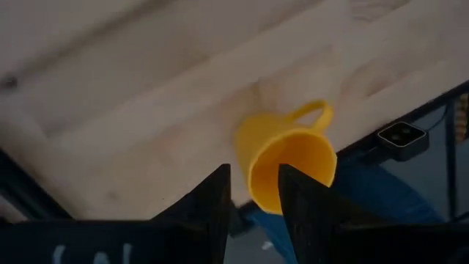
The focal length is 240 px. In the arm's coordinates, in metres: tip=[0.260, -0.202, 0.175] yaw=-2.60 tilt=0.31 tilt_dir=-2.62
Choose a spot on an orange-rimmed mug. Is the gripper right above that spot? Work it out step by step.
Orange-rimmed mug: at (297, 146)
Spot straight below the gripper: (196, 97)
Error right in the picture ≈ 0.098 m
Error up in the picture ≈ -0.048 m
Picture right, in the arm's axes = (cos(yaw), sin(yaw)) = (cos(-2.60), sin(-2.60)) = (-0.857, -0.516)
Picture up, in the arm's axes = (-sin(yaw), cos(yaw)) = (0.516, -0.857)
Move = error right × picture right + error up × picture up = 0.098 × (-0.857, -0.516) + (-0.048) × (0.516, -0.857) = (-0.109, -0.009) m
New position = tip + move = (0.260, -0.202) + (-0.109, -0.009) = (0.151, -0.211) m
Length of the move = √((-0.109)² + (-0.009)²) = 0.109 m
Lined up (within 0.02 m)? 0.109 ≥ 0.02, so no
